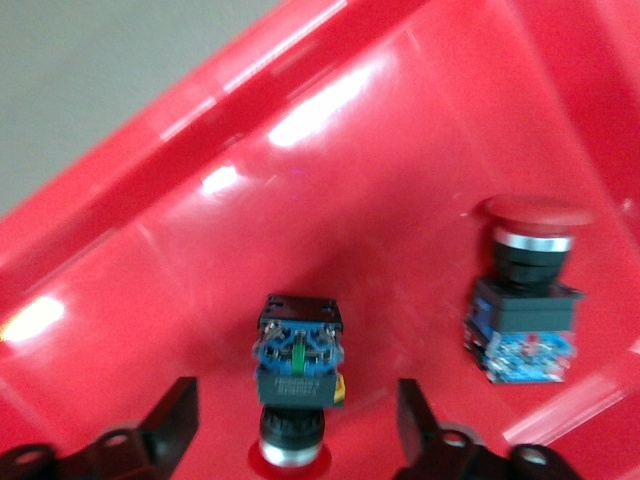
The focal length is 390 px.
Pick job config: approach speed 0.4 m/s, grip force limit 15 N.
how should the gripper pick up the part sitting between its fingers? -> Close gently on the solid black housing and avoid squeezing the clear section with the blue internals.
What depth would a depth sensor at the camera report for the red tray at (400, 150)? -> 6.7 in
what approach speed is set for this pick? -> 0.4 m/s
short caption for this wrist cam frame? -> Gripper above two push-button switches in a red bin
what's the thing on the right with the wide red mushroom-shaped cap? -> It's a push-button switch, like an emergency stop button.
